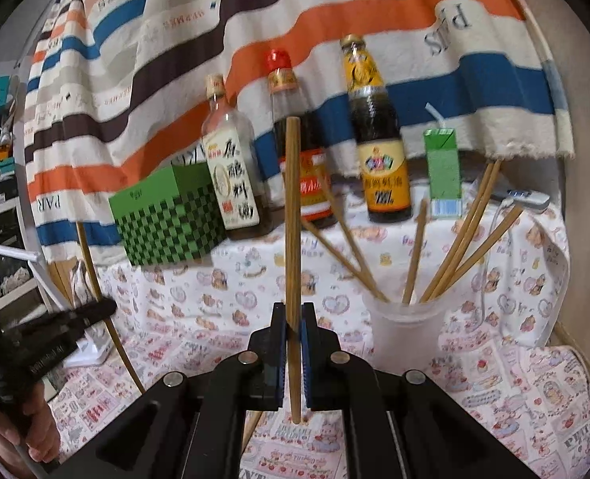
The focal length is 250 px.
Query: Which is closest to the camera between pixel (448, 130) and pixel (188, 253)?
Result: pixel (448, 130)
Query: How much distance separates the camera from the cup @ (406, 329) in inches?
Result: 7.9 in
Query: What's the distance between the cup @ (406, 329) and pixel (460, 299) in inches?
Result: 5.4 in
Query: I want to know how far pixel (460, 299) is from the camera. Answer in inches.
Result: 10.5 in
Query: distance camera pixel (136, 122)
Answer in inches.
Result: 12.9 in
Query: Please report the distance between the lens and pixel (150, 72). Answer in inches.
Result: 11.3 in
